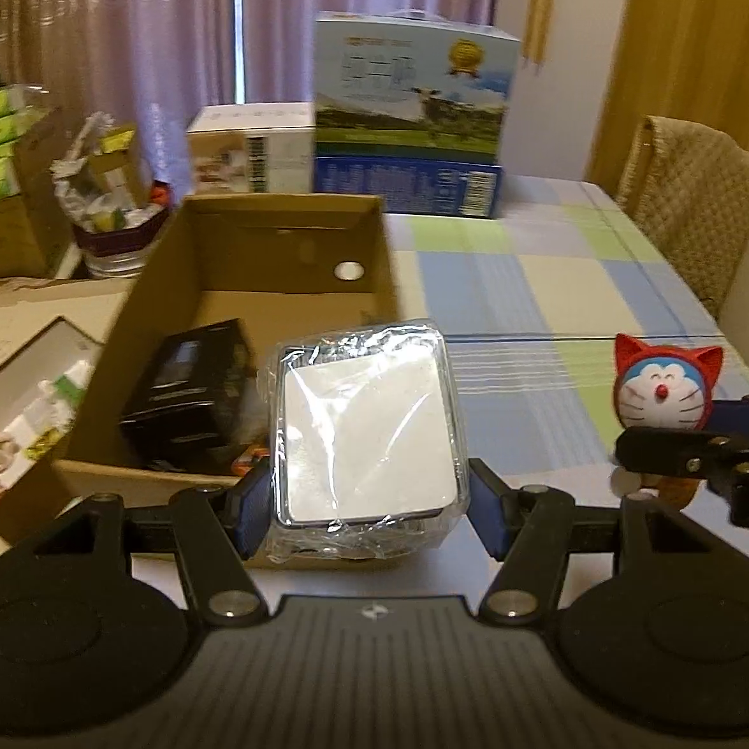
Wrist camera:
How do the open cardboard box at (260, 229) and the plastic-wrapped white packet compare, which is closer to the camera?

The plastic-wrapped white packet.

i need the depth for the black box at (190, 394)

About 12.9 inches.

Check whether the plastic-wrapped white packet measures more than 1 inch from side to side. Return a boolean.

True

